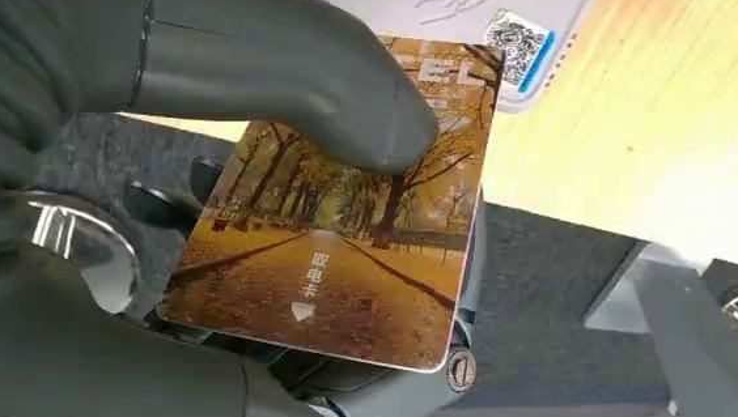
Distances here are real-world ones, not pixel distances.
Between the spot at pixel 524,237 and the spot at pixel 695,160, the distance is 1.065 m.
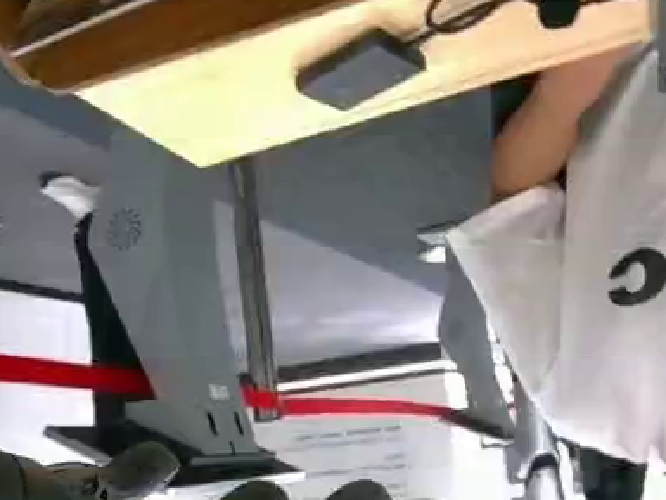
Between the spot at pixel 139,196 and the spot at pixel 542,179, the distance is 0.871 m.
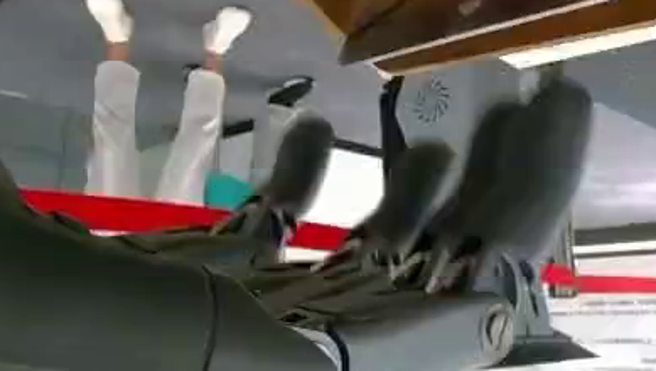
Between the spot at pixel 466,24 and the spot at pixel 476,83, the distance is 1.362 m.
